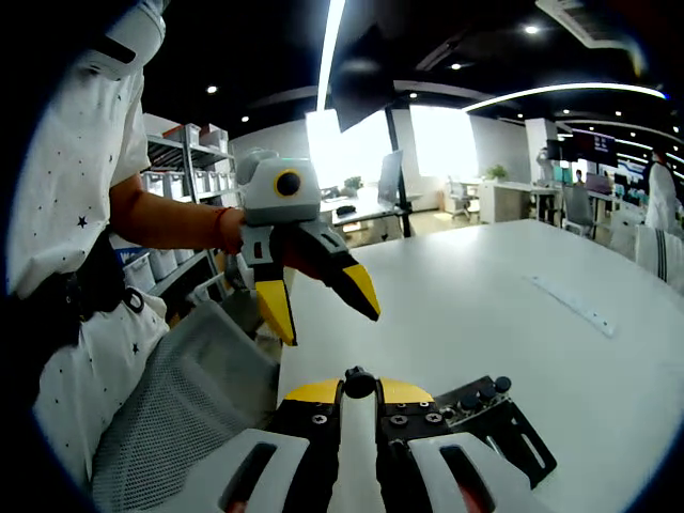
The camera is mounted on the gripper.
the spot at (420, 229) behind the small dark rubber stopper at (358, 381) (depth): 11.8 feet
depth to the spot at (493, 113): 12.5 feet
the spot at (241, 170) depth from viewpoint: 0.7 feet
which farther the spot at (402, 307) or the spot at (252, 223): the spot at (402, 307)
sensor-to-spot at (503, 129) distance: 12.9 feet
